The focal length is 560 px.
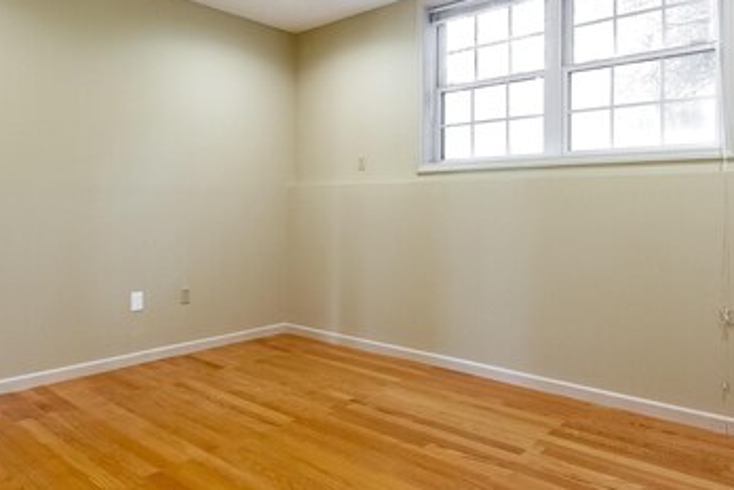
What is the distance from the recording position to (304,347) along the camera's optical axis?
4.39 meters

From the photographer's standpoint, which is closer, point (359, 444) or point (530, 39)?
point (359, 444)

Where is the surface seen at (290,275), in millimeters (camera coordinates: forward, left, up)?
(4862, 676, -248)

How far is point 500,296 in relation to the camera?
11.8ft

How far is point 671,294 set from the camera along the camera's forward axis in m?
2.97

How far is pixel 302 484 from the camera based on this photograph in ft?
7.39

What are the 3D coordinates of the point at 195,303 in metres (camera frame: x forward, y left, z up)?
(4.18, 1.29, -0.42)

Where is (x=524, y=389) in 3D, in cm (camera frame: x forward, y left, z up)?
(348, -92, -84)

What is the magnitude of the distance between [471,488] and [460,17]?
296 cm

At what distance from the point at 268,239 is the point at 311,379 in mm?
1478

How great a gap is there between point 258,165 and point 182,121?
764mm

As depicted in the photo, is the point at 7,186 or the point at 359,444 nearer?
the point at 359,444

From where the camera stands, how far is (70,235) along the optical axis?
3434 millimetres

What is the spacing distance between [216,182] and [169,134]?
521 mm

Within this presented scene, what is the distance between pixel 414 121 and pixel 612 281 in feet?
5.55

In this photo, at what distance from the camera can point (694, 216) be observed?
2.87 m

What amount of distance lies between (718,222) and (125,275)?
3.46 metres

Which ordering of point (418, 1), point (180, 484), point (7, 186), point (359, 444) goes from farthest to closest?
point (418, 1) > point (7, 186) > point (359, 444) > point (180, 484)

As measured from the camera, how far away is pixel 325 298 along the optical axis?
181 inches

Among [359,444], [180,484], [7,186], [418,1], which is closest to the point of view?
[180,484]

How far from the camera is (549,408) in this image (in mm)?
3155

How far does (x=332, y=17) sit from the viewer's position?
4.37 meters
